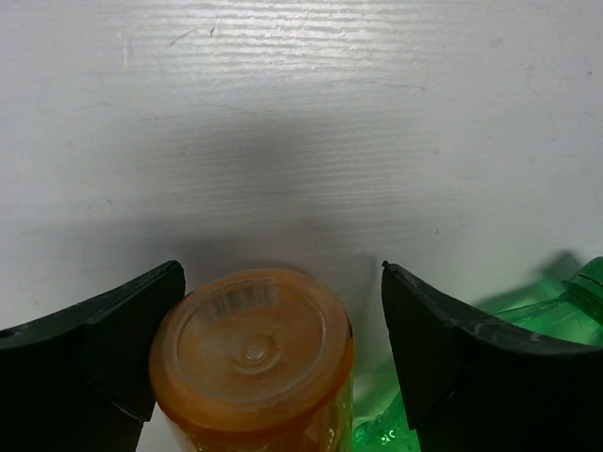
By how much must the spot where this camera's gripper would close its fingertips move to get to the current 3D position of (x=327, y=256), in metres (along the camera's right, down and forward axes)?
(0.019, -0.005, 0.008)

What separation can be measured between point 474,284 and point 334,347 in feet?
0.308

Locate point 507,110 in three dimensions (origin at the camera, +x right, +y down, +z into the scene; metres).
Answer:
(0.083, -0.046, 0.143)

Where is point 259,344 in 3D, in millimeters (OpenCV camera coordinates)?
(-10, 34, 110)

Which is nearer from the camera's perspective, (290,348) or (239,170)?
(290,348)

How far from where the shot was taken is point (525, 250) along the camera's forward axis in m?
0.164

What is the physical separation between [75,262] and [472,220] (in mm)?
166

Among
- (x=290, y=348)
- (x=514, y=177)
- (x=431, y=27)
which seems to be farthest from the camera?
(x=514, y=177)

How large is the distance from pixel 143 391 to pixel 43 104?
0.341ft

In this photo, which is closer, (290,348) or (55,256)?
(290,348)

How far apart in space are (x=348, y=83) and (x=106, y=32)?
0.278ft

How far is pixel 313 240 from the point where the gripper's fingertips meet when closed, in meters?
0.019

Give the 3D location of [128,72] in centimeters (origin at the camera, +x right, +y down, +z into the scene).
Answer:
(-5.8, -5.5, 12.8)

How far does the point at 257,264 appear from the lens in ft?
0.512

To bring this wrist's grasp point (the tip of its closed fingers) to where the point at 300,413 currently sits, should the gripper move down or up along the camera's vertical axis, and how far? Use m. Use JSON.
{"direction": "down", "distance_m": 0.030}

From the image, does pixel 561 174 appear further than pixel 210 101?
Yes

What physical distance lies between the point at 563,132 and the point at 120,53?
0.171 metres

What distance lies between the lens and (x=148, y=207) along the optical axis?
144 millimetres

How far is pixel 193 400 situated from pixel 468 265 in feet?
0.419

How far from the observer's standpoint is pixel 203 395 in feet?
0.321

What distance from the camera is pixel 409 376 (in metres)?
0.112

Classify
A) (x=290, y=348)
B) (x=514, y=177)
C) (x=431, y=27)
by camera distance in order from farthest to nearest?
(x=514, y=177) → (x=431, y=27) → (x=290, y=348)

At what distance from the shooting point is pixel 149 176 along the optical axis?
0.461 feet

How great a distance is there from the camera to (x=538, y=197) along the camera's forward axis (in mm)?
156

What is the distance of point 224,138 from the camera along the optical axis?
5.43 inches

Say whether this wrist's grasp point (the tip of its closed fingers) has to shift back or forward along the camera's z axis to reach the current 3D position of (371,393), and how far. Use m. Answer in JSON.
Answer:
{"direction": "forward", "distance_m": 0.035}

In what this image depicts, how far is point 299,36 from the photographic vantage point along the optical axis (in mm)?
128
